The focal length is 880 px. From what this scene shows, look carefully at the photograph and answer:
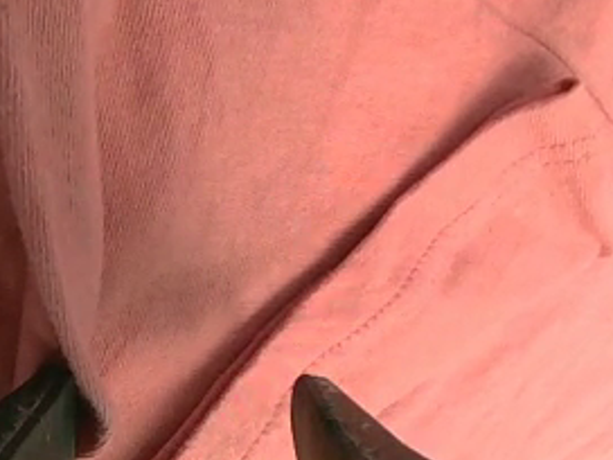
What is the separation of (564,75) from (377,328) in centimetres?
6.7

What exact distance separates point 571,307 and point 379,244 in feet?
0.307

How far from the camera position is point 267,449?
18.7 centimetres

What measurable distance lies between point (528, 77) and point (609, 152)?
4.3 cm

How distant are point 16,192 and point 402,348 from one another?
109mm

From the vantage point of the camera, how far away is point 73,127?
124mm

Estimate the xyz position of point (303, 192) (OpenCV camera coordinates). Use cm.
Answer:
(-0.1, -0.7, 16.2)

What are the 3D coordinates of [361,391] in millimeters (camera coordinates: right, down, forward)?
(12, 37, 202)

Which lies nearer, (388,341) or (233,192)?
(233,192)

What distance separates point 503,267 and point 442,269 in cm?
2.2

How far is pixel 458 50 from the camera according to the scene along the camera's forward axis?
0.574ft

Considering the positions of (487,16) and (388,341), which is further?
(388,341)

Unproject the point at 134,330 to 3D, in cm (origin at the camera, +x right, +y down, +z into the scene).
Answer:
(-3.0, 1.7, 15.0)

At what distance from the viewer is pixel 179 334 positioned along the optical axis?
15.7cm

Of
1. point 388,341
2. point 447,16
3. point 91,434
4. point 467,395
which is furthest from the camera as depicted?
point 467,395

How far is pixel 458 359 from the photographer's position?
0.736 ft

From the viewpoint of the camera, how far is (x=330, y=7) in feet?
0.493

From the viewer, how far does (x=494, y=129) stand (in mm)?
188

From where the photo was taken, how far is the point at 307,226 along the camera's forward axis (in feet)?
0.547

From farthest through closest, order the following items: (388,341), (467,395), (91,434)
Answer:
1. (467,395)
2. (388,341)
3. (91,434)

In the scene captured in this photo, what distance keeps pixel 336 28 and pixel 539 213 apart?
0.084 metres

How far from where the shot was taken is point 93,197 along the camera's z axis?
0.434 feet
